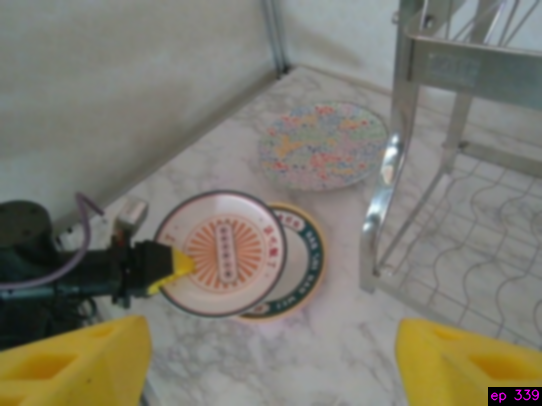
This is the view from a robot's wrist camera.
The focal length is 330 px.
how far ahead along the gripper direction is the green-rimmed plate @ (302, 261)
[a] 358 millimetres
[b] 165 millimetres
[a] 358 millimetres
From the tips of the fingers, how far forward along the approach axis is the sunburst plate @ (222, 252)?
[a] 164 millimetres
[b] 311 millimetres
[b] 311 millimetres
